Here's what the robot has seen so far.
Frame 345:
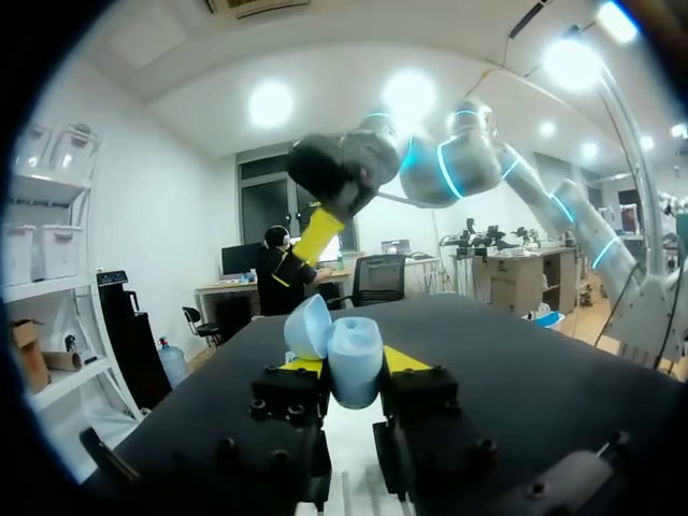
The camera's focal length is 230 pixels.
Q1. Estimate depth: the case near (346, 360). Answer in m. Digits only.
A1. 0.09

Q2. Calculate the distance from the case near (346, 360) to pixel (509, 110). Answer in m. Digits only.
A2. 3.26

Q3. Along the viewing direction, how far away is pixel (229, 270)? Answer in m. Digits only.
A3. 2.41

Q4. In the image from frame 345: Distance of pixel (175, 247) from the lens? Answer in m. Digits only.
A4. 1.74

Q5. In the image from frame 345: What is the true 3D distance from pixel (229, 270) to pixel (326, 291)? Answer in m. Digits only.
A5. 1.27

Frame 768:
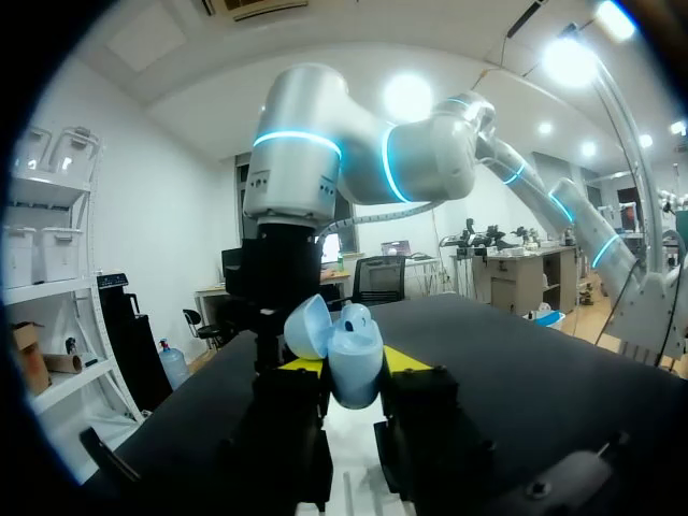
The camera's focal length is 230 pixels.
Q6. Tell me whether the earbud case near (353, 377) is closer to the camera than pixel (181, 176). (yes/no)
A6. yes

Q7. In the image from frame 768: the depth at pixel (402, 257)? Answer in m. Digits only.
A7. 1.68

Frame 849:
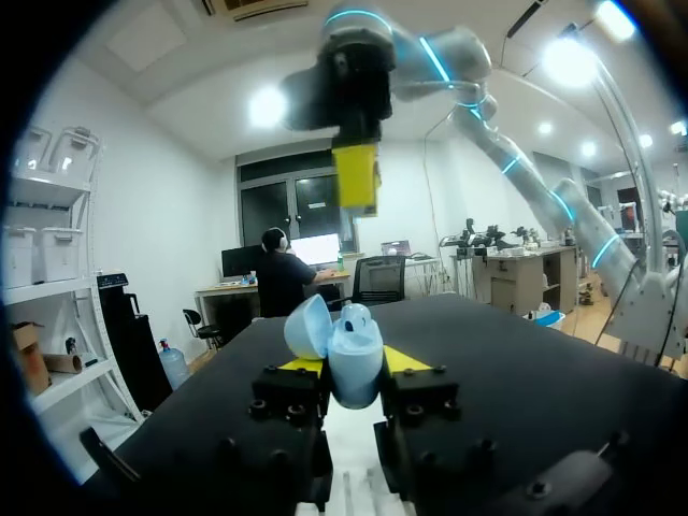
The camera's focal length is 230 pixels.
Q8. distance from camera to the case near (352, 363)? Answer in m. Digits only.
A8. 0.09

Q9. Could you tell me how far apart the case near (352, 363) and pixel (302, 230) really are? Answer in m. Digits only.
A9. 2.92

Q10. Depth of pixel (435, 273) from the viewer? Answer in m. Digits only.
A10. 2.65

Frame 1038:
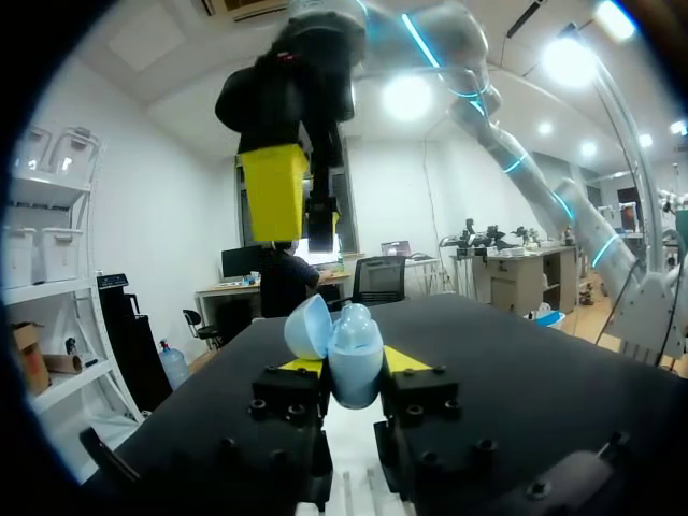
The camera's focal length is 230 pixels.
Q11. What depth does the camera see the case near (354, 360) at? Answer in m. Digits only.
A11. 0.08

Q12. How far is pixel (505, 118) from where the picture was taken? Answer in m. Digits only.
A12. 2.04

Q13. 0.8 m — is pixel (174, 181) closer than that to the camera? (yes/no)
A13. no

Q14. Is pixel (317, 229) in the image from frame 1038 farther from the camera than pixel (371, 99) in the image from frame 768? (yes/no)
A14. no

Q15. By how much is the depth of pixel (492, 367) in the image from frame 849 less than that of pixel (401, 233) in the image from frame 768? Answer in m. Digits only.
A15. 2.55

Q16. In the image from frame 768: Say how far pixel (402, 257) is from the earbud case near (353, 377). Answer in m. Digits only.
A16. 1.64

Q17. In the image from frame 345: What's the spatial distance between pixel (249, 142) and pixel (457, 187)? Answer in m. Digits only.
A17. 2.97

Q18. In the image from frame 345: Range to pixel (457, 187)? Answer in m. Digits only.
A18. 0.31

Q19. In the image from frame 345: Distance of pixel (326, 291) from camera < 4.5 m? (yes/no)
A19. yes

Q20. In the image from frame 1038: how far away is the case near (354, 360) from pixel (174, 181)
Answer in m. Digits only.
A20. 2.65

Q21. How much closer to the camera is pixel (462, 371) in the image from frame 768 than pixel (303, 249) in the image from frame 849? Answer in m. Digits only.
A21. 2.08

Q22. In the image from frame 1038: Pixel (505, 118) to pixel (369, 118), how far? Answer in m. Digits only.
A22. 1.86

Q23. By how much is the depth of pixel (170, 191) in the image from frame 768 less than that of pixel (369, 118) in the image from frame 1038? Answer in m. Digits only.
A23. 0.64

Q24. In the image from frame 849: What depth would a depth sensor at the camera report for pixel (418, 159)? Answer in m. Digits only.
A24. 2.76

